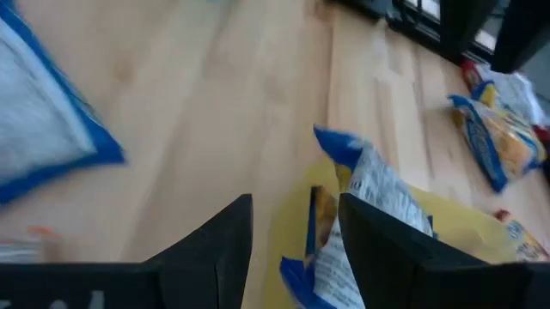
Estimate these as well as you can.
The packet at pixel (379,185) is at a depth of 148 mm.
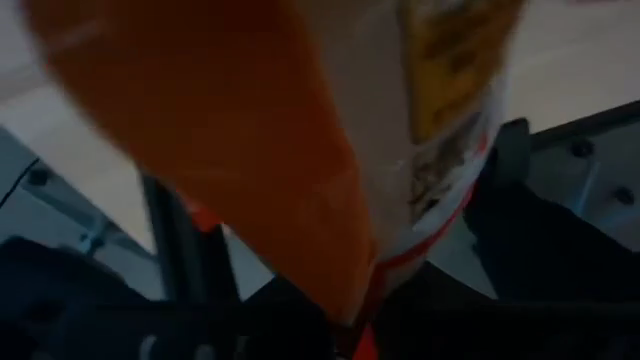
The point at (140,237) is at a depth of 315 mm.
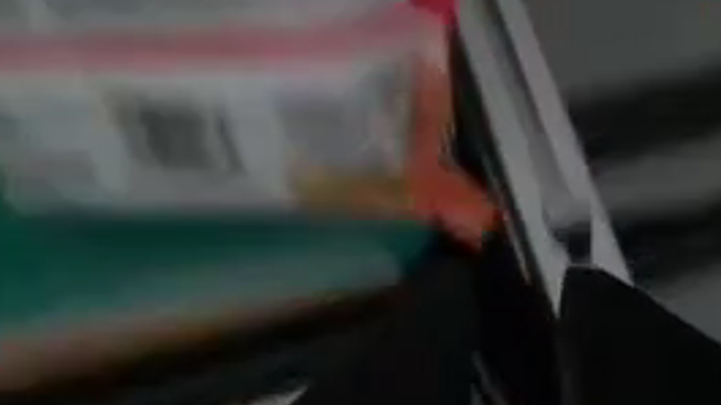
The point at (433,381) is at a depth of 73 mm.
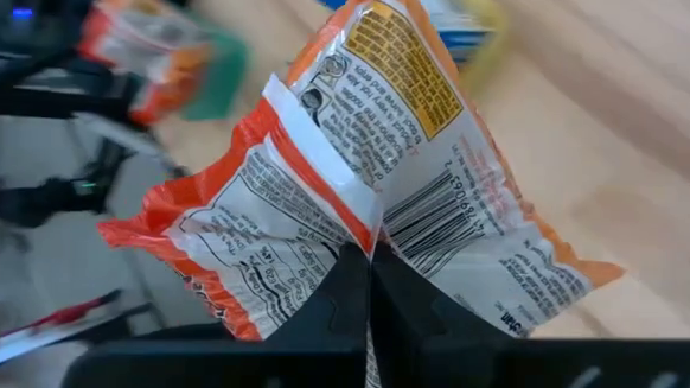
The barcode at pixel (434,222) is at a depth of 121 mm.
